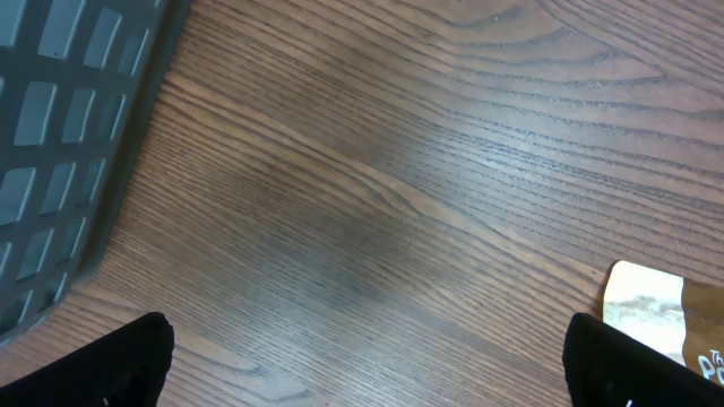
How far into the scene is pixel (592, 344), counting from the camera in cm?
around 7.9 cm
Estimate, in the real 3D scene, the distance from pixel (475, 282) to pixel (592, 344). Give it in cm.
around 16.4 cm
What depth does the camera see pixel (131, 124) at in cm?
around 22.9 cm
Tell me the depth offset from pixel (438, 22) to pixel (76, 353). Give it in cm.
around -15.1 cm
